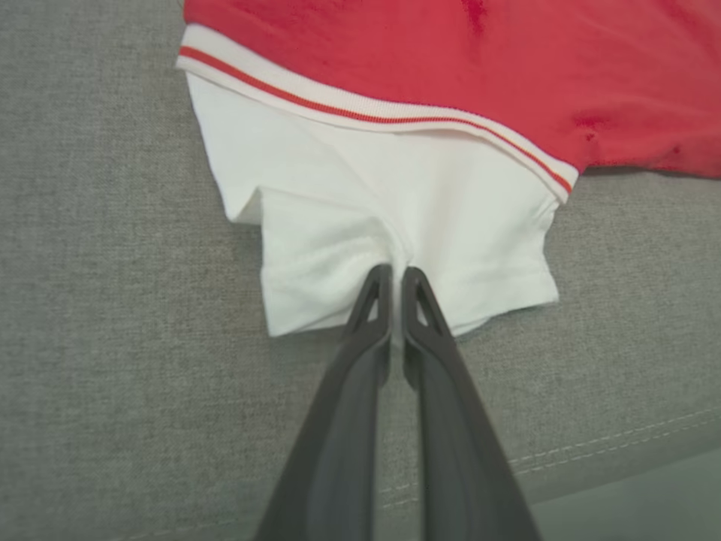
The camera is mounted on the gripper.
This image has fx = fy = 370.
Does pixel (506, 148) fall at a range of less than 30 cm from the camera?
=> yes
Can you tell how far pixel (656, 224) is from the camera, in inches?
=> 6 in
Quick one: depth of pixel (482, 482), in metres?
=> 0.05 m
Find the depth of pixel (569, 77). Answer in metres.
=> 0.18 m
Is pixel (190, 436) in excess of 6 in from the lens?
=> no
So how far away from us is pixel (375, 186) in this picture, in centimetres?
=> 13 cm
